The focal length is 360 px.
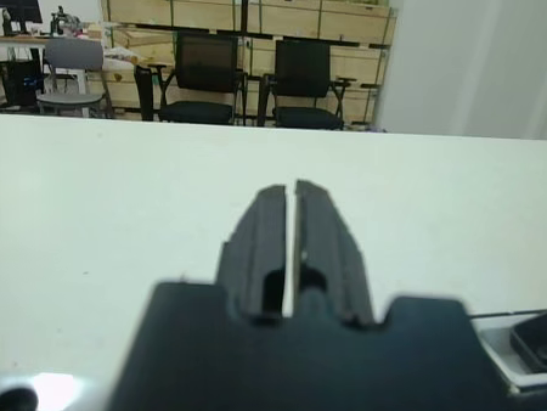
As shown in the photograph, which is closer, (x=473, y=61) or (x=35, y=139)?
(x=35, y=139)

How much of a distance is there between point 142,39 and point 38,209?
2756mm

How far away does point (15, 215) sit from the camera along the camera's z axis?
1.128 ft

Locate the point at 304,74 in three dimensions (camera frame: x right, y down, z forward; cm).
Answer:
(22.0, -91.8, 256.2)

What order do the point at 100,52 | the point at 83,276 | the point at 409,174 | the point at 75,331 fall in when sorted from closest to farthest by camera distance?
the point at 75,331 → the point at 83,276 → the point at 409,174 → the point at 100,52

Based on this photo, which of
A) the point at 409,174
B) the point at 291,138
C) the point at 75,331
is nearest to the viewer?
the point at 75,331

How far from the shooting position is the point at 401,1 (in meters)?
2.538

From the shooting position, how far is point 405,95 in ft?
8.950

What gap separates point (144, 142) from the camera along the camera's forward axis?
0.594m

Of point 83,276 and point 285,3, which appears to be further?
point 285,3

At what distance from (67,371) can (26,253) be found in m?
0.141

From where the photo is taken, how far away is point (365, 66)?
2747 mm

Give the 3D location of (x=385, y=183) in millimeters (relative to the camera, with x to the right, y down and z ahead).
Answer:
(151, -30, 477)

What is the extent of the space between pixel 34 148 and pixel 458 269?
56.8cm

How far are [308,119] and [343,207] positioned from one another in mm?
2093

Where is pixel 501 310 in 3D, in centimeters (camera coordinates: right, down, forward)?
(16.2, 7.5, 24.4)

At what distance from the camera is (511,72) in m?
2.549

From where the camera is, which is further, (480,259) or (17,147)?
(17,147)

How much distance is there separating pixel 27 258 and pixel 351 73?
9.214ft

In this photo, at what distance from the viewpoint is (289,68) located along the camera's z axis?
252.4 centimetres

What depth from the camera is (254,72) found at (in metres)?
2.749

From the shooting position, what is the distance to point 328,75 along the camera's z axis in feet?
8.560

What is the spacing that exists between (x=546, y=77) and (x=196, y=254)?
10.347 feet
